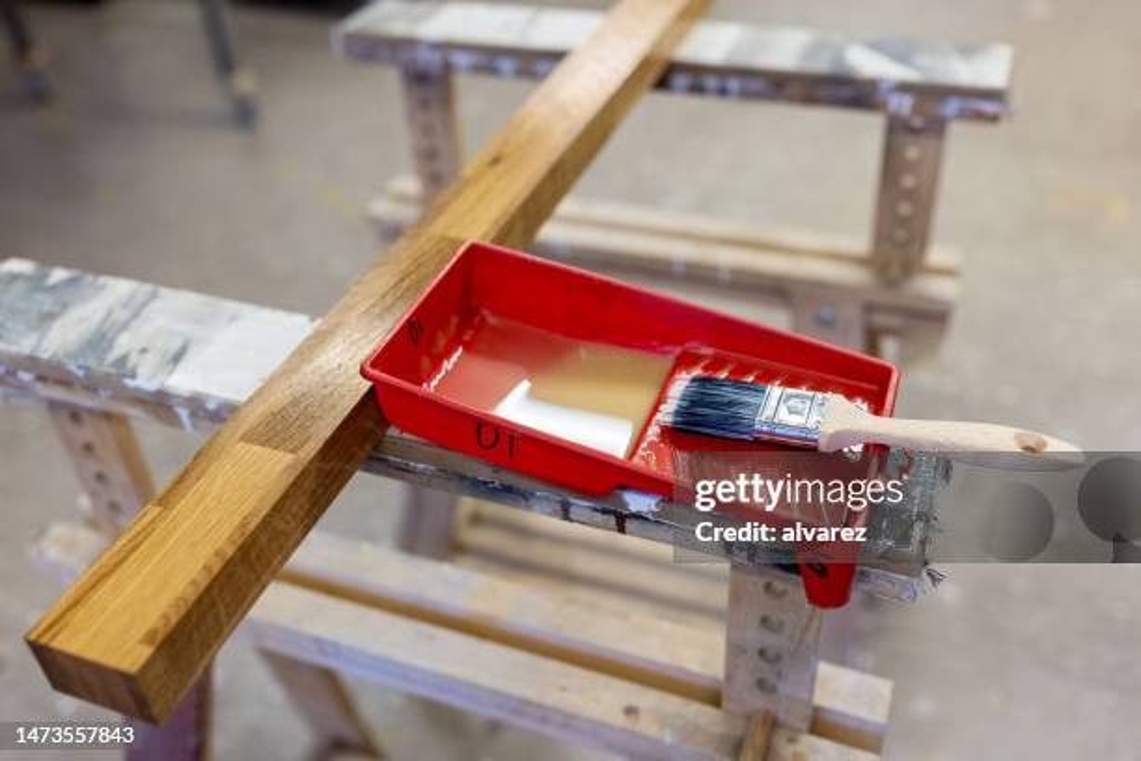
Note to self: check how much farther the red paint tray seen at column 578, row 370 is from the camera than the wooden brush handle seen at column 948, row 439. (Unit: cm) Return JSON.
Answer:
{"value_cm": 17.3}
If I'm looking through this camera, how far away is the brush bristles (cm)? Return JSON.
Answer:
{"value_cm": 97.9}
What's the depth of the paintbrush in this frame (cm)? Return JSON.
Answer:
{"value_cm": 93.0}
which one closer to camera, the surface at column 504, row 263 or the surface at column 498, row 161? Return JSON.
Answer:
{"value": "surface at column 504, row 263"}
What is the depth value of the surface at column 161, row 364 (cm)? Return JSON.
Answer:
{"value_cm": 110.3}
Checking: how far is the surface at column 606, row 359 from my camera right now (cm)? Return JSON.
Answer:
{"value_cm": 108.0}
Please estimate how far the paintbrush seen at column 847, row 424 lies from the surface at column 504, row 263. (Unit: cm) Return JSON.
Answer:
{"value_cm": 26.7}
